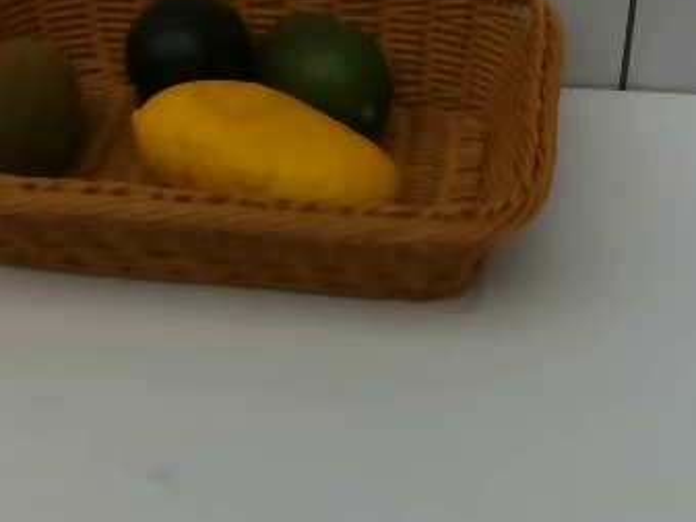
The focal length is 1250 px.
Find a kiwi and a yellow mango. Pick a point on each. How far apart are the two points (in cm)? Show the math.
Kiwi: pixel (17, 118), depth ≈ 55.5 cm
Yellow mango: pixel (219, 137), depth ≈ 54.0 cm
Gap across the image ≈ 9.2 cm
Depth gap = 55.5 − 54.0 = 1.5 cm
Straight-line distance = √(gap across the image² + depth gap²) = √(9.2² + 1.5²) = 9.3 cm
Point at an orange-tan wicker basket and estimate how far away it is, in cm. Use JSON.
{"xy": [471, 50], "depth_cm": 64.7}
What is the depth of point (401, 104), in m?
0.66
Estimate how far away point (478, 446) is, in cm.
50.6
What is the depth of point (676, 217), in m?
0.61
